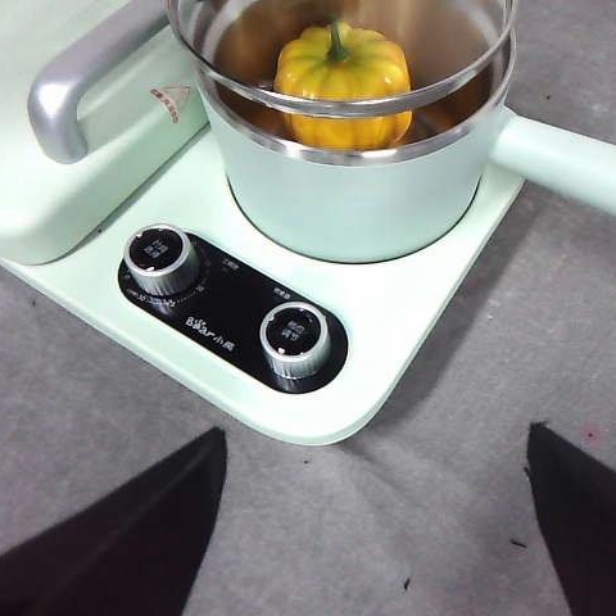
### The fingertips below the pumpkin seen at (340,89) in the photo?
Yep

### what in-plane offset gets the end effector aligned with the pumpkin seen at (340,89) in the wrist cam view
Left: 1.9 cm / up: 6.8 cm

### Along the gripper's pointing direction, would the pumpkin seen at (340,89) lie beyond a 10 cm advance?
Yep

